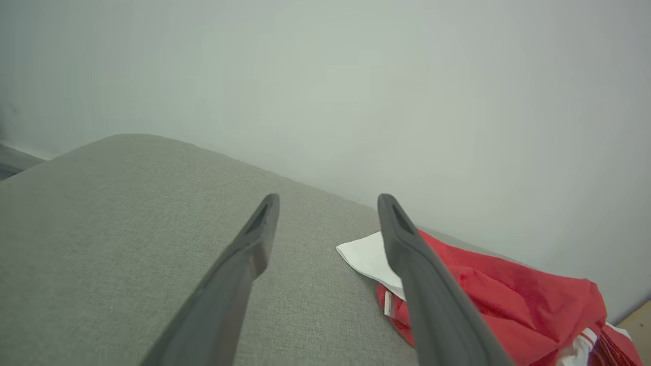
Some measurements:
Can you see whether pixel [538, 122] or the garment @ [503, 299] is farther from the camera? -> The more distant is pixel [538, 122].
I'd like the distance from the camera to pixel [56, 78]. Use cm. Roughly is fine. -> Maybe 53 centimetres.
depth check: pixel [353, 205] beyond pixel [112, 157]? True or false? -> True.
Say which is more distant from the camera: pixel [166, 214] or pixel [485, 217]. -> The more distant is pixel [485, 217].
